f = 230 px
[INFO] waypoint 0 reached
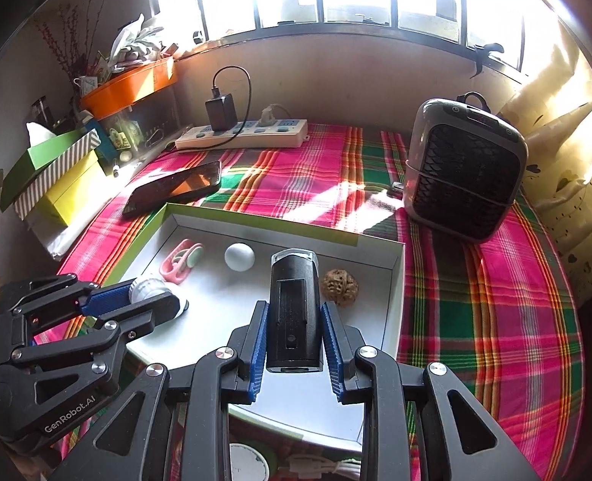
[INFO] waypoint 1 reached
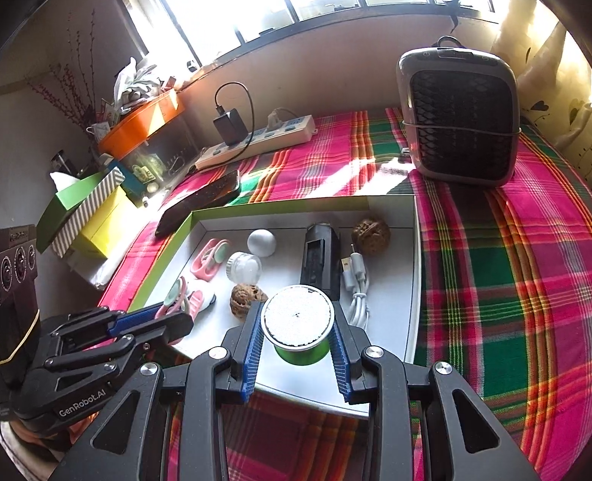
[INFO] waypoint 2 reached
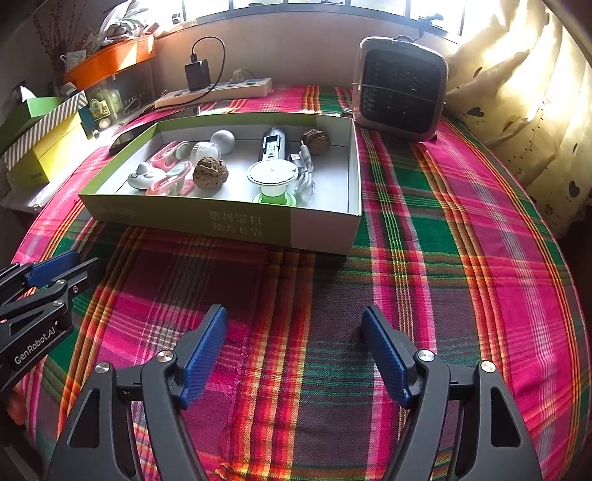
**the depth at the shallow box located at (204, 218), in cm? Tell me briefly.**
14.0cm or so.

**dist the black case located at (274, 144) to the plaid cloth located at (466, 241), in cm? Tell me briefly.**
Roughly 18.6cm in a straight line.

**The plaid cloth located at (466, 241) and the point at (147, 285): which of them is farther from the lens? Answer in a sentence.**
The plaid cloth located at (466, 241) is further away.

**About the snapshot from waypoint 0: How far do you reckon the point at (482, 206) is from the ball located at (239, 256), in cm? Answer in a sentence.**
They're about 22.4cm apart.

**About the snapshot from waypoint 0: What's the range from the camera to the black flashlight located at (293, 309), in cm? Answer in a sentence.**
It's 10.7cm away.

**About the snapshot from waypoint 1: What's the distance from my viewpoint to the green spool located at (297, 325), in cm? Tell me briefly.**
Somewhere near 9.9cm.

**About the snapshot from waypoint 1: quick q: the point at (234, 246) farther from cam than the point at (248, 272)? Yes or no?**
Yes.

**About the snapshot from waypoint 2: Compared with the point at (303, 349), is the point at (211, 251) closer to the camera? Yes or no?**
No.

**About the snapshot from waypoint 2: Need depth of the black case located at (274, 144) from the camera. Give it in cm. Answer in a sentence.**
That's 19.7cm.

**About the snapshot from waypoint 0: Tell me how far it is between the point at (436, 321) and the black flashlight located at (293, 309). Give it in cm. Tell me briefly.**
About 13.1cm.

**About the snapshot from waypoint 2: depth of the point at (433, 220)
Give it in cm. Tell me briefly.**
16.9cm from the camera.

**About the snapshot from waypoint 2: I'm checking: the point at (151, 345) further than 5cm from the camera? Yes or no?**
Yes.

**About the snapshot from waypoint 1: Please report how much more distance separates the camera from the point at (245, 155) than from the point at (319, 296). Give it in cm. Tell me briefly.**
Approximately 30.3cm.

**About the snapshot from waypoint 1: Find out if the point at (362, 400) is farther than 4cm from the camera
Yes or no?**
Yes.

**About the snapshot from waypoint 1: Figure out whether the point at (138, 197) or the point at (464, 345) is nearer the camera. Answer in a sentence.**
Pretty sure it's the point at (464, 345).

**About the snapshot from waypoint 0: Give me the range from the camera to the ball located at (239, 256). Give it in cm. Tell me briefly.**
Looks like 18.8cm.

